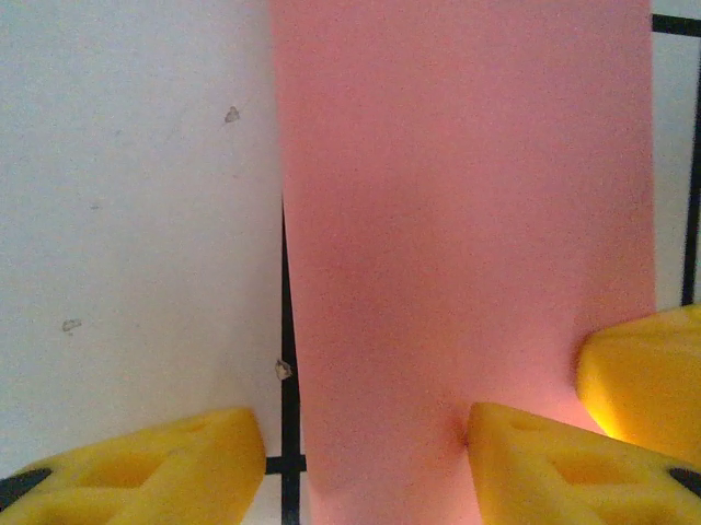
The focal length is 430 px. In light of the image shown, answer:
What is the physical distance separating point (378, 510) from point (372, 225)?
59 millimetres

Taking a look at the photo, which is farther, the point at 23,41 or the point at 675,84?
the point at 675,84

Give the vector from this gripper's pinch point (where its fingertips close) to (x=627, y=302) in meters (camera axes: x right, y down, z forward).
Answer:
(0.061, -0.026, 0.002)

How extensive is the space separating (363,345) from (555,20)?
75mm

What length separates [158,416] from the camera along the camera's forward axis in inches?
3.15

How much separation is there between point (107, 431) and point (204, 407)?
1.7cm

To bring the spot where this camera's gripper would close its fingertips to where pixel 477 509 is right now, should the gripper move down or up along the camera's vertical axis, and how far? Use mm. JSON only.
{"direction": "down", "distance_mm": 20}

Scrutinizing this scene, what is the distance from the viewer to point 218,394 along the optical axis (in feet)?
0.268

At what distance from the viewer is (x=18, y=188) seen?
0.237ft

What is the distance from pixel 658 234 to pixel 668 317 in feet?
0.061

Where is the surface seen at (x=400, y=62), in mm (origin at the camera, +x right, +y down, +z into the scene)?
(10, -38, 80)

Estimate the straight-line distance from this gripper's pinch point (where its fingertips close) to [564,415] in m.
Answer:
0.047

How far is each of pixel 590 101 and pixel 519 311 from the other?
46mm

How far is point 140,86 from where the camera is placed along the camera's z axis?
74 mm

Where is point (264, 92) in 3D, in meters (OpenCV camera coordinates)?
(-0.015, -0.031, 0.078)

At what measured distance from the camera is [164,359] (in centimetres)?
7.9

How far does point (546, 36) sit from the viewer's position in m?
0.085

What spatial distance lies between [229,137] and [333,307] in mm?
37

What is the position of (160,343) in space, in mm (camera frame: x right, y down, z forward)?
(-34, 14, 79)

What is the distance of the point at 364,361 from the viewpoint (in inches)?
3.32

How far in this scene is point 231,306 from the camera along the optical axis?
3.18 inches

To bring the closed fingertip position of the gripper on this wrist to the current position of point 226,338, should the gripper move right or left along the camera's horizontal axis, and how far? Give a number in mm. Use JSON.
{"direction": "left", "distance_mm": 24}

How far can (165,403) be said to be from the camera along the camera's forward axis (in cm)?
8.0
